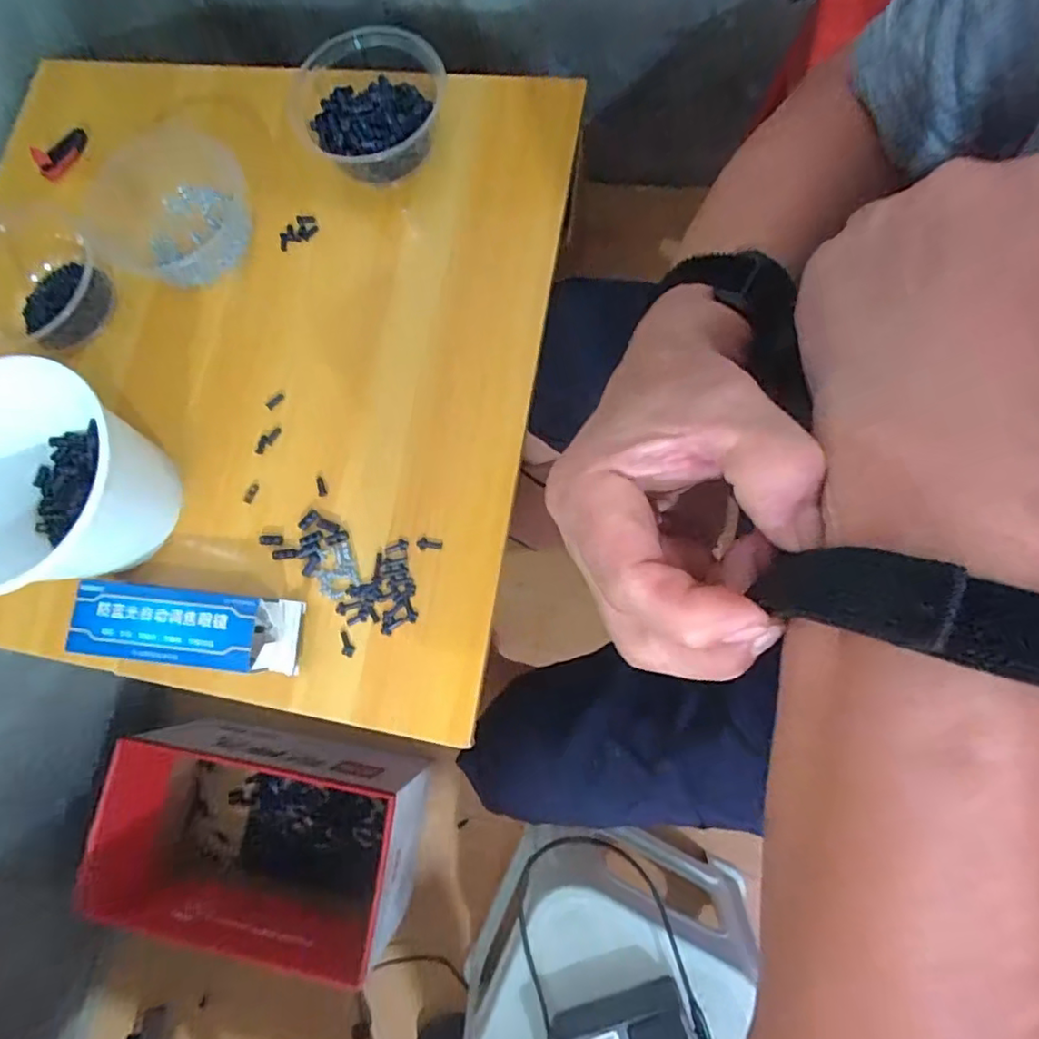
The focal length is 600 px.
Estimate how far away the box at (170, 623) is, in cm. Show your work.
Edge pixels: (70, 617), (300, 641)
Actual size ≈ 17.7 cm
Size in the image = sqrt((300 - 70)^2 + (641 - 617)^2) = 231 px
Depth = focal length * actual size / size in the image = 600 * 17.7 / 231 = 46.0 cm
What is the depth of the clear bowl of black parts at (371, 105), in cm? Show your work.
Edge pixels: (371, 25), (371, 185)
Actual size ≈ 14.1 cm
Size in the image = 185 - 25 = 160 px
Depth = focal length * actual size / size in the image = 600 * 14.1 / 160 = 52.9 cm
